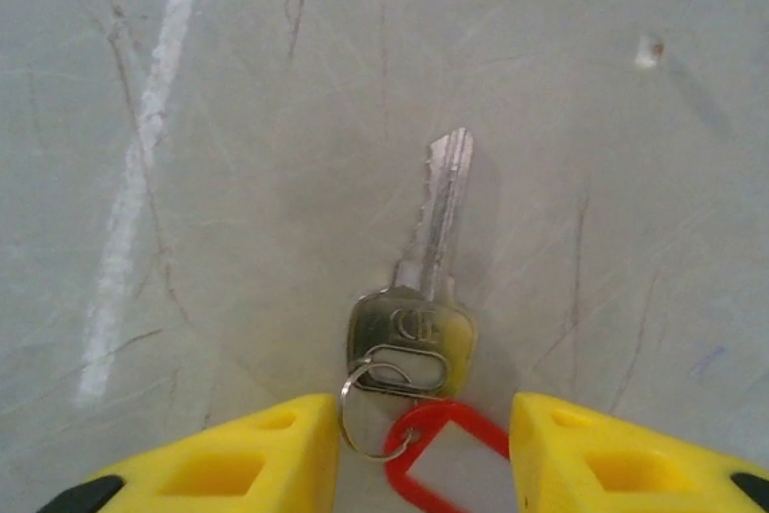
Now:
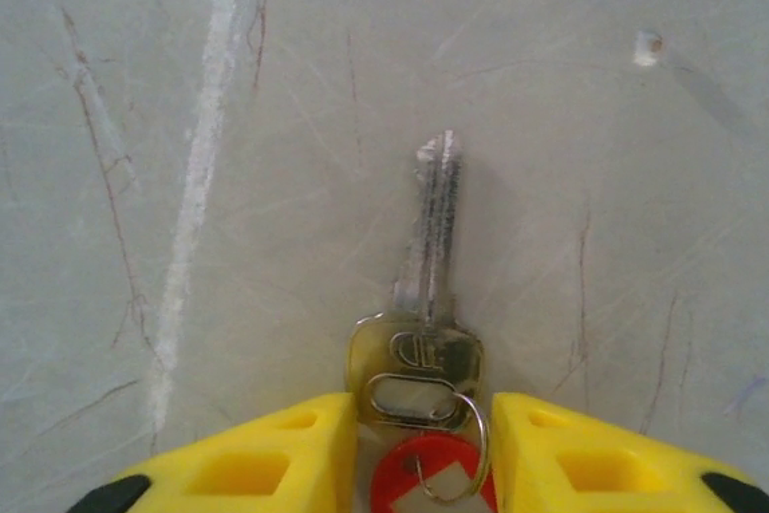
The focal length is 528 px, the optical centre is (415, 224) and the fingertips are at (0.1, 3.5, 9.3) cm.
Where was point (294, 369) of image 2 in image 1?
[310, 327]
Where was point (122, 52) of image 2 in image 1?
[160, 10]
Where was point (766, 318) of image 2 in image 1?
[729, 296]
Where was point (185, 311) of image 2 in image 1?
[210, 265]
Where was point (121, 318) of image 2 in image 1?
[146, 269]
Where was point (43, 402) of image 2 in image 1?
[64, 348]
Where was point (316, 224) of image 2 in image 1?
[341, 190]
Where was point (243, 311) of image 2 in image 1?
[266, 268]
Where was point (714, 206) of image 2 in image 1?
[694, 196]
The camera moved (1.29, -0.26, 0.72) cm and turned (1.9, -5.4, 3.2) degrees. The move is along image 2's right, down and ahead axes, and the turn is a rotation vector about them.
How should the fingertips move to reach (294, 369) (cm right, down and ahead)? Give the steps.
Match in image 1: (310, 327)
Lens distortion: small
Corrected for the turn = (310, 327) rotated by (-1.9, 5.4, -3.2) degrees = (367, 348)
Disparity in x = 367 - 294 = 73 px
Pixels from centre = 367 - 415 = -48 px
Depth = (focal length * move right - pixels from centre * move ahead) / disparity = (528 * 1.29 - (-48) * 0.72) / 73 = (681.12 - (-34.56)) / 73 = 715.68 / 73 = 9.8 cm
Right of the camera = (x - centre x) * depth / focal length = (294 - 415) * 9.8 / 528 = -2.2 cm
Down from the camera = (y - centre y) * depth / focal length = (369 - 224) * 9.8 / 528 = 2.7 cm
Offset = (right, down, depth) - fingertips = (-2.2, 2.7, 9.8) - (0.1, 3.5, 9.3) = (-2.3, -0.8, 0.5) cm
Between the fingers? maybe
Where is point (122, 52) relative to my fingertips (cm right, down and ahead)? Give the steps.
Match in image 1: (160, 10)
Lens distortion: small
Corrected for the turn = (160, 10) rotated by (-1.9, 5.4, -3.2) degrees = (211, 51)
Disparity in x = 211 - 122 = 89 px
Pixels from centre = 211 - 415 = -204 px
Depth = (focal length * move right - pixels from centre * move ahead) / disparity = (528 * 1.29 - (-204) * 0.72) / 89 = (681.12 - (-146.88)) / 89 = 828 / 89 = 9.3 cm
Right of the camera = (x - centre x) * depth / focal length = (122 - 415) * 9.3 / 528 = -5.2 cm
Down from the camera = (y - centre y) * depth / focal length = (52 - 224) * 9.3 / 528 = -3.0 cm
Offset = (right, down, depth) - fingertips = (-5.2, -3.0, 9.3) - (0.1, 3.5, 9.3) = (-5.3, -6.5, 0.0) cm
Between the fingers? no
